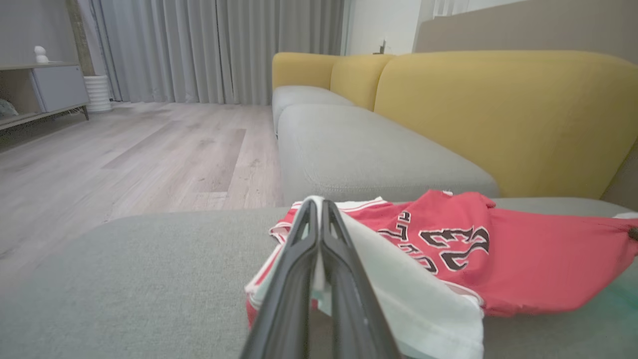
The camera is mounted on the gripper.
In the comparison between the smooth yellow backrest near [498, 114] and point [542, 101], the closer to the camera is point [542, 101].
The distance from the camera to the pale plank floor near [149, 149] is 1.6 meters.
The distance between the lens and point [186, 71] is 3.0 meters.
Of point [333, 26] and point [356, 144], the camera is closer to point [356, 144].
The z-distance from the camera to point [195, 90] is 3.1 meters.
